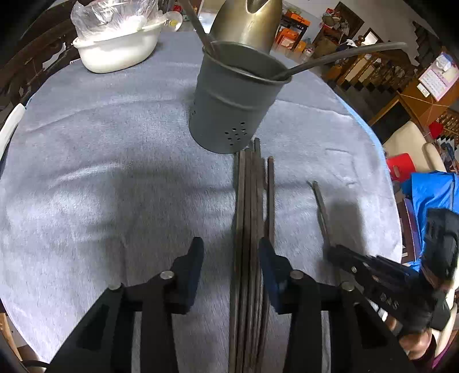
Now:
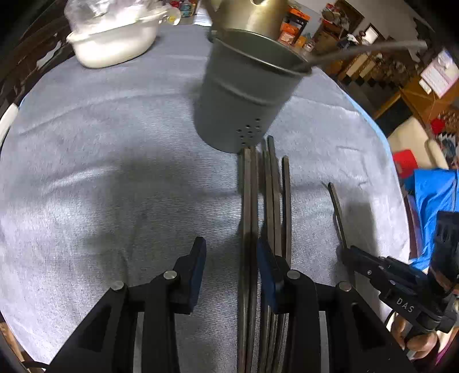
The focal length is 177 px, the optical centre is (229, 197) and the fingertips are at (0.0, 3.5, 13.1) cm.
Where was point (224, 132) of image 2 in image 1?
[215, 135]
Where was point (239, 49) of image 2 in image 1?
[224, 63]
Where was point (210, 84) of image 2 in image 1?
[202, 92]
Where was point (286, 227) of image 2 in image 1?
[269, 221]
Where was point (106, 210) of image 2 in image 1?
[109, 201]
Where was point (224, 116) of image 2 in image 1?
[213, 121]
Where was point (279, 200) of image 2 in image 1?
[263, 196]
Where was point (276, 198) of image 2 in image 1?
[260, 193]
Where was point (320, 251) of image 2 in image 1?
[305, 245]
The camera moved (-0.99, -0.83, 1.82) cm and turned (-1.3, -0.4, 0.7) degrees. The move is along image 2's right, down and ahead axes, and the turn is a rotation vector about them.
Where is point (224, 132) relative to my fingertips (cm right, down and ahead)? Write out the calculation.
Match in image 1: (215, 135)
Lens distortion: small
With the camera's turn undone = (215, 135) rotated by (1.3, 0.4, -0.7) degrees = (215, 131)
Parallax in x = 215 - 224 = -9 px, too small to triangulate
Depth: about 14.6 cm
Right of the camera: about -0.4 cm
Down from the camera: about -5.6 cm
From the fingertips = (right, down, depth) - fingertips = (-0.4, -5.6, 14.6) - (0.0, 3.5, 13.1) = (-0.4, -9.1, 1.5) cm
Between the fingers? no
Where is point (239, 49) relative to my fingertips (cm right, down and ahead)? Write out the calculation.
Match in image 1: (224, 63)
Lens distortion: too large to triangulate
Depth: about 11.7 cm
Right of the camera: about 1.0 cm
Down from the camera: about -13.3 cm
From the fingertips = (right, down, depth) - fingertips = (1.0, -13.3, 11.7) - (0.0, 3.5, 13.1) = (1.0, -16.8, -1.4) cm
Between the fingers? no
